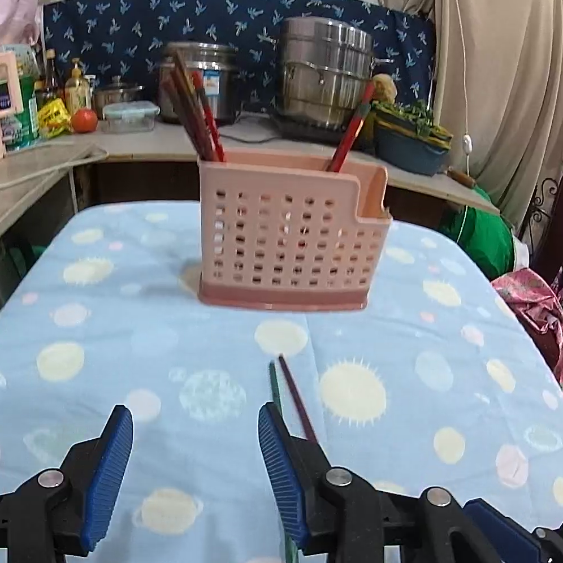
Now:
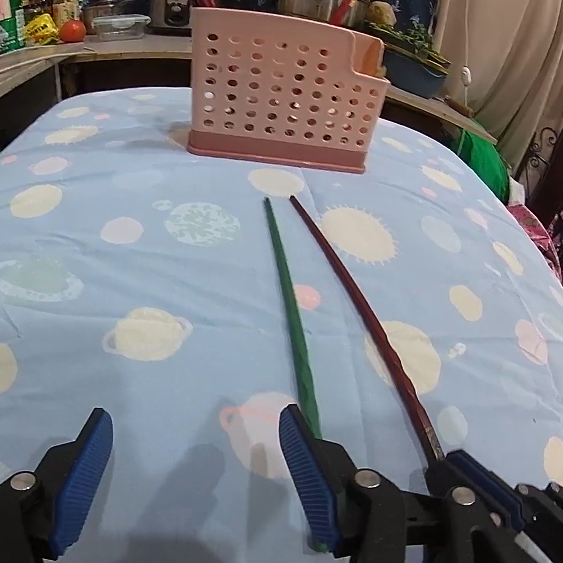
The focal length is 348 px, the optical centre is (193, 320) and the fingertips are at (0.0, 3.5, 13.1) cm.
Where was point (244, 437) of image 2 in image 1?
out of view
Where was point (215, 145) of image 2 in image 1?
[225, 295]
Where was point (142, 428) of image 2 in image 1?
out of view
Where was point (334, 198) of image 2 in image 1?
[334, 352]
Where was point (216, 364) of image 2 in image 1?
[222, 536]
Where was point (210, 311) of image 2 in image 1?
[218, 489]
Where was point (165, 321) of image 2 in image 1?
[181, 500]
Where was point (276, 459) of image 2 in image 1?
out of view
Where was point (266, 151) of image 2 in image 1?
[273, 298]
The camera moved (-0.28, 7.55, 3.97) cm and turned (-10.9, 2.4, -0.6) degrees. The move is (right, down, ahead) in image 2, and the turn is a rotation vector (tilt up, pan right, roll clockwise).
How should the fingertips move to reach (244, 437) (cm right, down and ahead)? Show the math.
In image 1: out of view, so can't triangulate
Depth by eye ≈ 14.7 cm
Right of the camera ≈ 2.2 cm
Down from the camera ≈ 5.2 cm
Offset = (right, down, depth) - fingertips = (2.2, 5.2, 14.7) - (0.0, 3.5, 13.1) = (2.2, 1.7, 1.6) cm
Between the fingers? no
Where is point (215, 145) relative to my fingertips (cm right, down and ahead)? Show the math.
In image 1: (225, 295)
Lens distortion: too large to triangulate
Depth by eye ≈ 30.0 cm
Right of the camera ≈ 2.1 cm
Down from the camera ≈ -16.5 cm
Offset = (right, down, depth) - fingertips = (2.1, -16.5, 30.0) - (0.0, 3.5, 13.1) = (2.1, -20.0, 16.9) cm
Between the fingers? no
